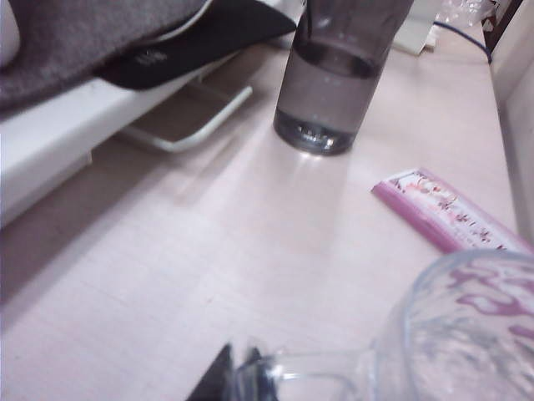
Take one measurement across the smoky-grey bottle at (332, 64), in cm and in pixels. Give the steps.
Physical size: about 6.8 cm
Edge pixels: (291, 47), (377, 84)
Size in pixels = sqrt((377 - 291)^2 + (84 - 47)^2) = 94 px
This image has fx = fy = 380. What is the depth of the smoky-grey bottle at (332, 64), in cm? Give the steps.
Distance = focal length * physical size / size in pixels = 380 * 6.8 / 94 = 27.5 cm
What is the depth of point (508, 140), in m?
0.47
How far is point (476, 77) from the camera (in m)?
0.52
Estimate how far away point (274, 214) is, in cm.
24.3
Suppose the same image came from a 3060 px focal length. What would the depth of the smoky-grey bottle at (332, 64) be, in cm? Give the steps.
Distance = focal length * physical size / size in pixels = 3060 * 6.8 / 94 = 221.4 cm
